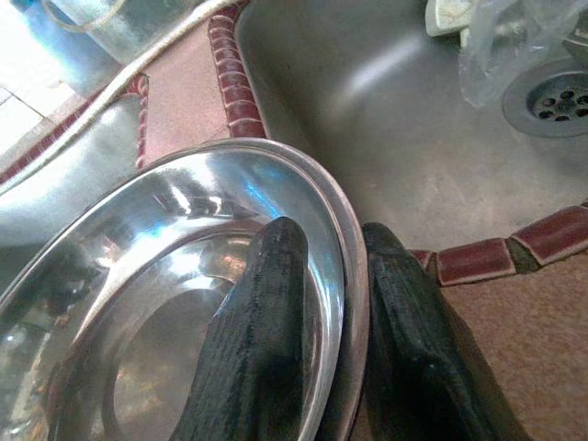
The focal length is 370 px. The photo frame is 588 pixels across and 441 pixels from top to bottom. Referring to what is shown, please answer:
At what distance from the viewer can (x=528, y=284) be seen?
96mm

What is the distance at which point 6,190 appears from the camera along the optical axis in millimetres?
390

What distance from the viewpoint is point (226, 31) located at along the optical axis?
0.301 m

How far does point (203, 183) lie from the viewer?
159mm

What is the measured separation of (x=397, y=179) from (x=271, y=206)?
222 mm

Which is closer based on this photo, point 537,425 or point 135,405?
point 537,425

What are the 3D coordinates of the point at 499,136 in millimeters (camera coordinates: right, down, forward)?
(170, -65, 305)

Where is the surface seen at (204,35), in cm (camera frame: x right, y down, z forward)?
(-7.3, -14.8, 30.6)

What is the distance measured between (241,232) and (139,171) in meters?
0.055

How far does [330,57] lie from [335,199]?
310mm

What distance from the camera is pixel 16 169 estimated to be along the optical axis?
1.299 feet

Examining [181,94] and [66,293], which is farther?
[181,94]

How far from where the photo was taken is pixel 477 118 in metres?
0.321

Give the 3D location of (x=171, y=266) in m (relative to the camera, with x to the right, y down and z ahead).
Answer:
(-0.056, 0.024, 0.170)

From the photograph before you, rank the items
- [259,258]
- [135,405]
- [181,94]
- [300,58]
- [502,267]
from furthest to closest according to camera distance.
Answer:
[300,58], [181,94], [135,405], [502,267], [259,258]

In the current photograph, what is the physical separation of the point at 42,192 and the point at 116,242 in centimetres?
29.2

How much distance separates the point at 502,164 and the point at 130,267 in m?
0.278

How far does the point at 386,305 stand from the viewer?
6.7 cm

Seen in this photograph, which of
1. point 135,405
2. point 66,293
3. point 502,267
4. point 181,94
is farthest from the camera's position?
point 181,94

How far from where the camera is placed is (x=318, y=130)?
1.247 ft

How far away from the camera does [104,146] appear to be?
37.4 cm

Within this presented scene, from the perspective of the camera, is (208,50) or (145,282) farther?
(208,50)

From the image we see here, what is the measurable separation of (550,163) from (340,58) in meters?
0.212
